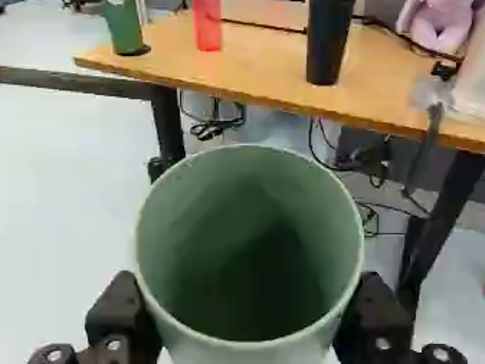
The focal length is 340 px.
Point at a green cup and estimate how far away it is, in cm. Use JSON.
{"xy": [248, 233], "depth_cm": 17.1}
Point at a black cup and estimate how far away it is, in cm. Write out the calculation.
Position in the image: (328, 3)
Edges: (309, 35), (346, 37)
Apparent size = √((346 - 309)² + (37 - 35)²) = 37 px
Real size ≈ 6.8 cm
Depth = focal length · real size / apparent size = 340 · 6.8 / 37 = 62.5 cm
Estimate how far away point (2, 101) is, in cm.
201.1
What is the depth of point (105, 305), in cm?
12.4
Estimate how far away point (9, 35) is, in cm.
297.1
